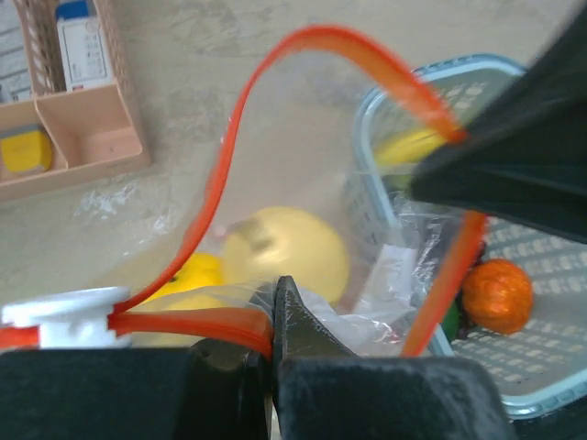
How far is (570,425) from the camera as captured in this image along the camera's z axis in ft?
1.43

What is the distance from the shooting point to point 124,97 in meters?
0.39

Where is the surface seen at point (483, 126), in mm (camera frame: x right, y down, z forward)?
(74, -39, 141)

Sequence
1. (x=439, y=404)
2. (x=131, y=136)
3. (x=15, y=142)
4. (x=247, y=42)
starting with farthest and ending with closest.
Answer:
(x=247, y=42) > (x=131, y=136) > (x=15, y=142) > (x=439, y=404)

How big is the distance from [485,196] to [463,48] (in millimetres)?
505

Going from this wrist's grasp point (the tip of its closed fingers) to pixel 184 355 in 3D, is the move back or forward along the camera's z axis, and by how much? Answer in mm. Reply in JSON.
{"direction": "back", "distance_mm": 114}

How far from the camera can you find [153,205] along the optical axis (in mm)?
442

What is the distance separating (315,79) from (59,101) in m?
0.32

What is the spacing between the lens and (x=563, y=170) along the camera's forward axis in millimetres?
131

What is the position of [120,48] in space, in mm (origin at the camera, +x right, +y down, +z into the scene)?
(-232, -228, 460)

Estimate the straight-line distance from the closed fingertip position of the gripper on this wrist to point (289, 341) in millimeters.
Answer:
69

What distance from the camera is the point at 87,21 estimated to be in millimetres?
444

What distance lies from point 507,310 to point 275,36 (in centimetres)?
46.7

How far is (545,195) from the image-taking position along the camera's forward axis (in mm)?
142

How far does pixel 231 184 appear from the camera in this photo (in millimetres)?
459

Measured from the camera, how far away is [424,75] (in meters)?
0.32

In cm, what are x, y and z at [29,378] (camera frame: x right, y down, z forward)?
(-2.4, 1.4, 3.1)

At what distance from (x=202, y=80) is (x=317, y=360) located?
51.9cm

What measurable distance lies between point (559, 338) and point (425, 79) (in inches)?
10.95

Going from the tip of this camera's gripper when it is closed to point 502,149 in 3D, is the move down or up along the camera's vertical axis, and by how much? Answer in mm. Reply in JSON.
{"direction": "up", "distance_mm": 53}

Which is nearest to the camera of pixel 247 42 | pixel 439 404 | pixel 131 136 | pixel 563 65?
pixel 439 404

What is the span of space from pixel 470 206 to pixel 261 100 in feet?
1.28

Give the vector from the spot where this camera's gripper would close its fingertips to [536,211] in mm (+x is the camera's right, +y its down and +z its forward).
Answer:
(107, -30, -1)

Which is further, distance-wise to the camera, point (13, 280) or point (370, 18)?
point (370, 18)

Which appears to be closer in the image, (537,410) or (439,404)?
(439,404)

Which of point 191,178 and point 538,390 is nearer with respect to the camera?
point 538,390

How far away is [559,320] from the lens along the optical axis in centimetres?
36.0
